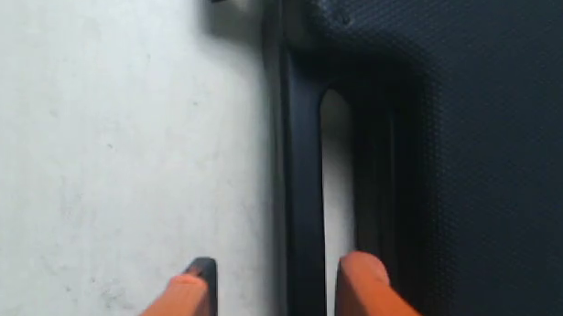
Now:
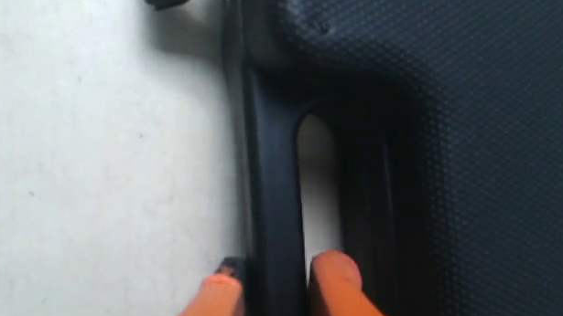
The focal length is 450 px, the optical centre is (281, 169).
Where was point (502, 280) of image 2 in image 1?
[478, 222]
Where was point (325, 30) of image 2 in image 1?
[346, 22]
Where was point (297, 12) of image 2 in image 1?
[326, 8]
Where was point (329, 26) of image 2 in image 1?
[349, 19]
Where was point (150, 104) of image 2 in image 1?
[202, 78]
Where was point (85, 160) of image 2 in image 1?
[151, 121]
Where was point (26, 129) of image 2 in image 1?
[107, 94]
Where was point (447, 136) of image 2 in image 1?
[440, 107]
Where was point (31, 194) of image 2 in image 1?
[111, 145]
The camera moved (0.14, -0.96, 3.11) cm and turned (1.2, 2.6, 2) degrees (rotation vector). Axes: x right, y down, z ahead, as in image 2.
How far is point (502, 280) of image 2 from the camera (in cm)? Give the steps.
Match in image 1: (478, 222)
Lens distortion: small
Without the rotation = (478, 222) rotated by (-1.2, -2.6, -2) degrees = (456, 224)
Shift in y = 224 − 280 = -56 px
Pixels from centre = 224 − 169 = 55 px
Depth = (focal length × move down − pixels from centre × move ahead) / shift = (450 × (-0.96) − 55 × 3.11) / (-56) = (-432 − 171.05) / (-56) = -603.05 / (-56) = 10.8 cm
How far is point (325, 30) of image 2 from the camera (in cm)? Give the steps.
Match in image 1: (346, 22)
Lens distortion: small
Without the rotation = (346, 22) rotated by (-1.2, -2.6, -2) degrees = (320, 31)
Shift in x = 320 − 325 = -5 px, too small to triangulate
Depth ≈ 10.0 cm
